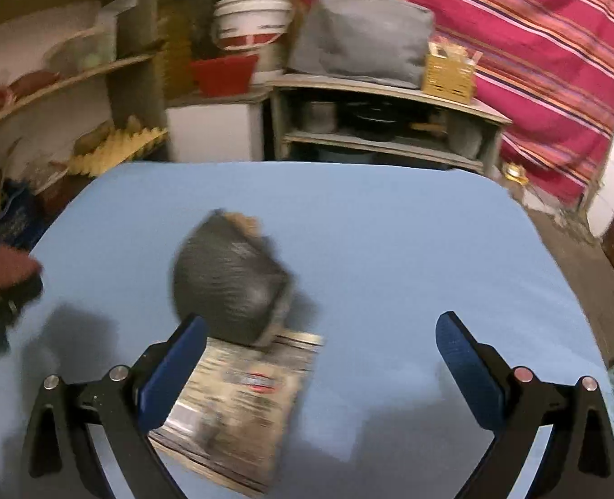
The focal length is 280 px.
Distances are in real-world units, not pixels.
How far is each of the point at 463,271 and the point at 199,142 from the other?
0.842m

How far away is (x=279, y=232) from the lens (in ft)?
0.922

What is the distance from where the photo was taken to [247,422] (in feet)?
0.454

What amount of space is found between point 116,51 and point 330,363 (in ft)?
3.327

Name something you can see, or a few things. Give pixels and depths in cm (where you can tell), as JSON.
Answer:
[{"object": "striped pink cloth", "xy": [536, 40]}, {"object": "white bucket", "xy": [251, 18], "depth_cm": 71.9}]

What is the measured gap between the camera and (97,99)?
65.7cm

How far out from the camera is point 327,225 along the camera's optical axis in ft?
0.947

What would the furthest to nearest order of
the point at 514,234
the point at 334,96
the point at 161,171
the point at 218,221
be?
the point at 334,96 > the point at 161,171 > the point at 514,234 > the point at 218,221

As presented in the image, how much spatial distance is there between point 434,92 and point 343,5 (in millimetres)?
409

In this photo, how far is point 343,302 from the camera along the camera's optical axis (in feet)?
0.722

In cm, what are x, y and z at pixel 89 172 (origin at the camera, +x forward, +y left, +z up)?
(58.9, 62.0, 20.7)

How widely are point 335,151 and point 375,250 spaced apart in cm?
81.4

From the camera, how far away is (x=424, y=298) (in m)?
0.220

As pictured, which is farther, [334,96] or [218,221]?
[334,96]

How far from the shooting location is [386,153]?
903mm

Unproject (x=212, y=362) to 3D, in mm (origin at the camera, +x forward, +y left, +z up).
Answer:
(167, 63, -75)

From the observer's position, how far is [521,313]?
0.198m

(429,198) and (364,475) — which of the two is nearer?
(364,475)
